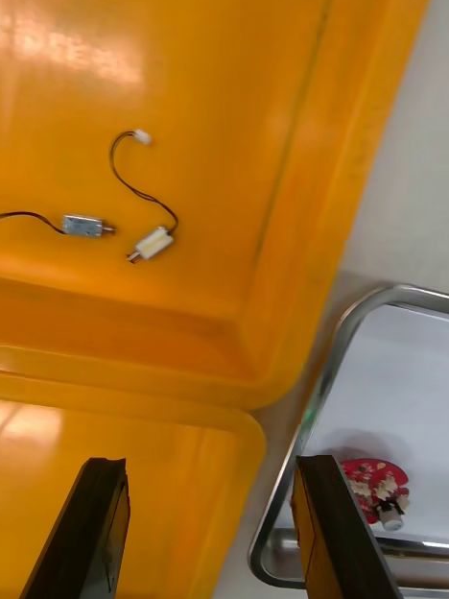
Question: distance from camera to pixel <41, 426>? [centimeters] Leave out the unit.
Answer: 25.9

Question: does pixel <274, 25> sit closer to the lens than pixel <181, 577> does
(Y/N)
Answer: Y

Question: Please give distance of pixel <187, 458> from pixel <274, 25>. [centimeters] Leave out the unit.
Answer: 28.3

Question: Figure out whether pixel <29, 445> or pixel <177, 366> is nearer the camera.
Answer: pixel <177, 366>

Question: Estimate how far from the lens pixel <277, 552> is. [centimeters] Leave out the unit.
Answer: 30.6

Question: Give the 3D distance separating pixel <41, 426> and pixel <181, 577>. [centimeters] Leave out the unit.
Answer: 14.7

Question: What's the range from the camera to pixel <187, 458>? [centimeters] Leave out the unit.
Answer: 28.4

